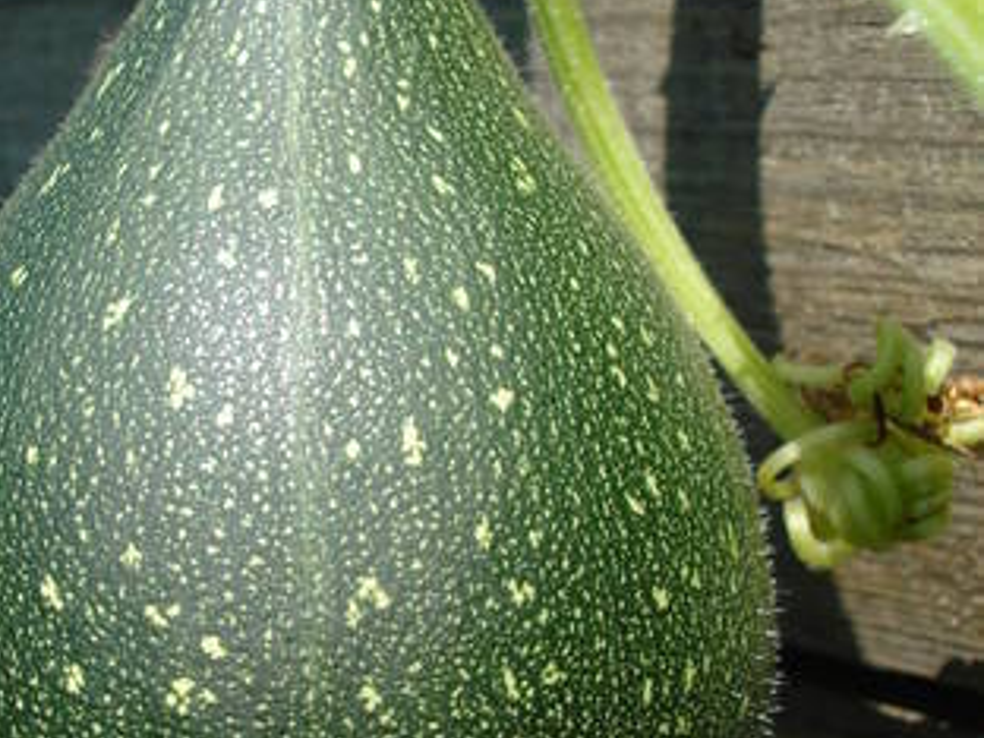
Prompt: Compared to 5 cm, is the green tendril at x=872, y=449 wider?
Response: no

Prompt: what depth is the round green squash at
(in centimeters) Round it.
Response: 25 cm

Prompt: Measure how far the round green squash at x=316, y=537 and the green tendril at x=872, y=449 are from each other. (in centimeters) Round it.
Response: 6 cm

Prompt: How far does the green tendril at x=872, y=449 lie from the point of view of this shot in centimeters? Round it.
Response: 27 cm

